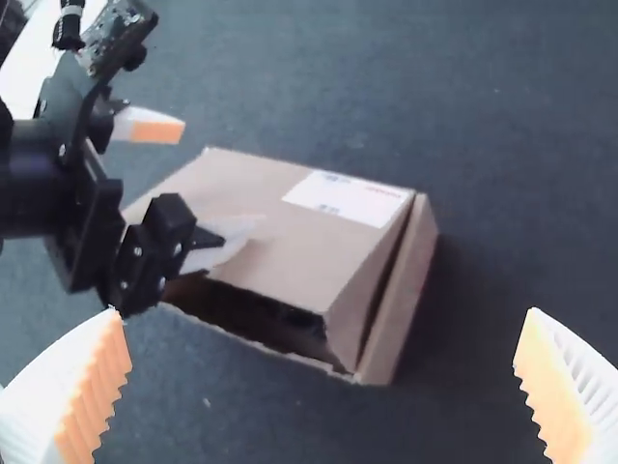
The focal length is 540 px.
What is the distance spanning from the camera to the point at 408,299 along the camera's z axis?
0.374 m

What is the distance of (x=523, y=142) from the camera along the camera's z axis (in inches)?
16.33

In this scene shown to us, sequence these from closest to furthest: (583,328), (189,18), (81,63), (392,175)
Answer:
(81,63)
(583,328)
(392,175)
(189,18)

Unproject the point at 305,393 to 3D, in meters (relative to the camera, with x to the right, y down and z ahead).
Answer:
(-0.009, 0.120, 0.413)

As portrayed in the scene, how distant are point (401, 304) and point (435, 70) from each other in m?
0.236

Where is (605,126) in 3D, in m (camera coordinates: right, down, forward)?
(0.256, -0.104, 0.393)

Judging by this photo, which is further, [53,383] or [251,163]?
[251,163]

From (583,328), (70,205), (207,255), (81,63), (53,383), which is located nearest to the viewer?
(53,383)

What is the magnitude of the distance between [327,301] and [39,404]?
190 millimetres

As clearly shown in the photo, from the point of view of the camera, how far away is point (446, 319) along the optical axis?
0.395 m

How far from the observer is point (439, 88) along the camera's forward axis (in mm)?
455

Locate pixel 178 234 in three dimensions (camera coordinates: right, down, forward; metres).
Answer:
(-0.067, -0.004, 0.252)

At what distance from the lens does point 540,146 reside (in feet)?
1.342

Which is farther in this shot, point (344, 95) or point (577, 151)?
point (344, 95)

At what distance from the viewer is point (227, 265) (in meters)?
0.304

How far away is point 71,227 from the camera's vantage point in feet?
0.782

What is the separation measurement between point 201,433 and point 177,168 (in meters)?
0.263

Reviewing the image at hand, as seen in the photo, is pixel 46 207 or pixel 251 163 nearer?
pixel 46 207

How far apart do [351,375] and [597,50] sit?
0.380m

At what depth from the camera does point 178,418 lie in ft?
1.451

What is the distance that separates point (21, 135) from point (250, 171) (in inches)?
7.49

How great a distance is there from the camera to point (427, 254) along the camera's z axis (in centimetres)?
39.0

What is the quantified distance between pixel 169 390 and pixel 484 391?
0.274 m
